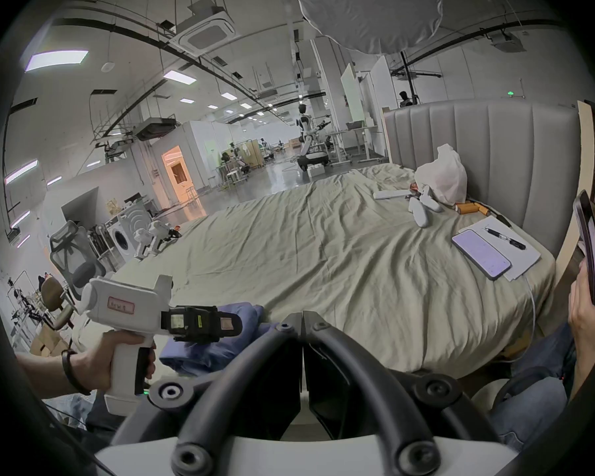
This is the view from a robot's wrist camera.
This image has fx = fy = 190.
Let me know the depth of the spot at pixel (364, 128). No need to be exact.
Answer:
319 centimeters
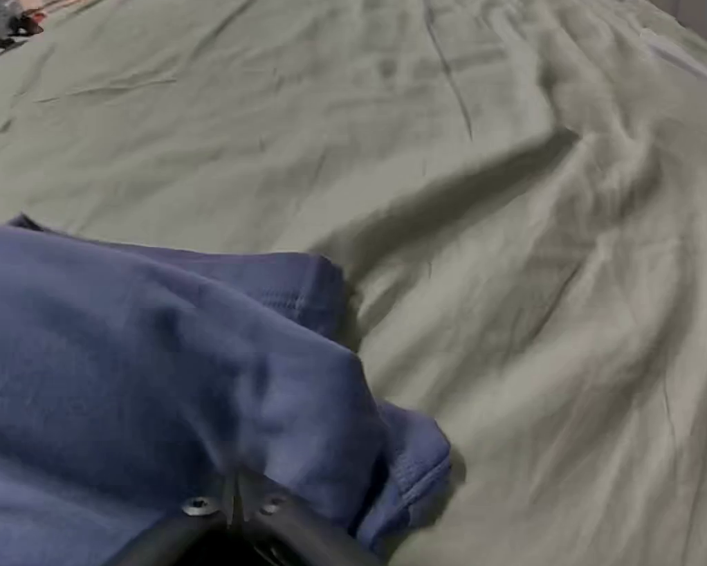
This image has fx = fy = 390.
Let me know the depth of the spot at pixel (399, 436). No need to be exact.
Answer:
11 centimeters
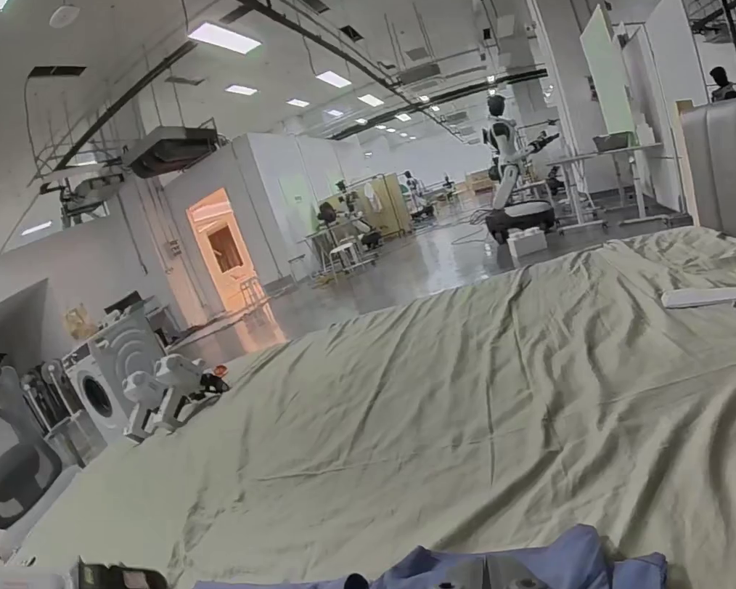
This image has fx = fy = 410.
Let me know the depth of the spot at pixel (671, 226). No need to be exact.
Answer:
286 centimeters
